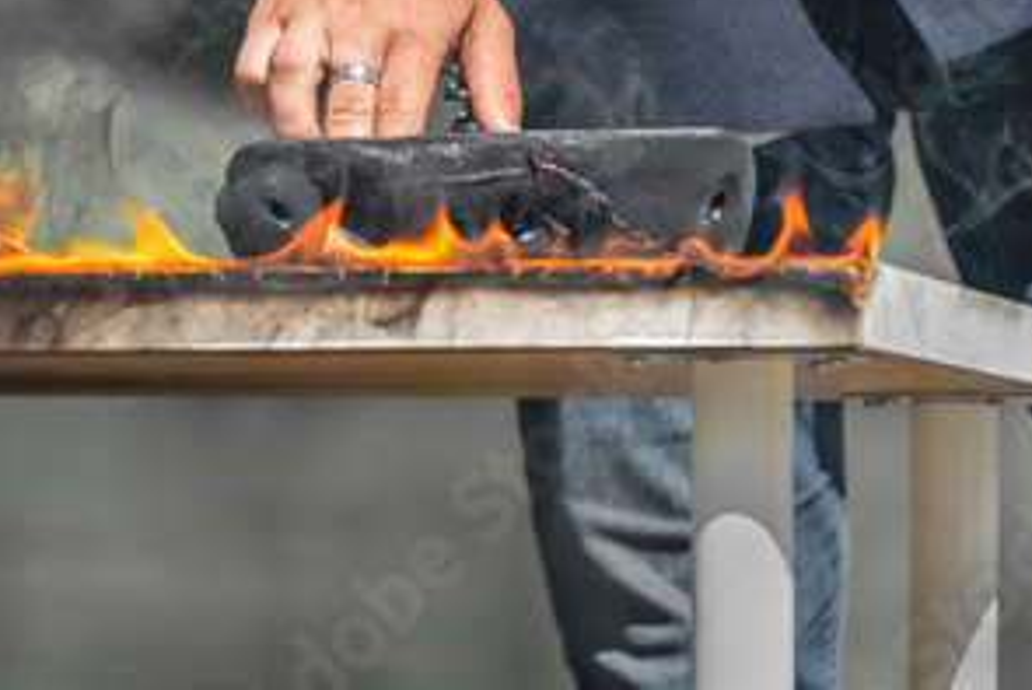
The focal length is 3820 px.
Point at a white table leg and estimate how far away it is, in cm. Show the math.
Location: (743, 523)
Edges: (743, 359), (743, 688)
Size in the image = 688 − 359 = 329 px
Real size ≈ 13.0 cm
Depth = focal length × real size / size in the image = 3820 × 13.0 / 329 = 150.9 cm
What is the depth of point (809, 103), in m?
2.061
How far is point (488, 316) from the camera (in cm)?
145.3
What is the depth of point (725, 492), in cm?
151.4
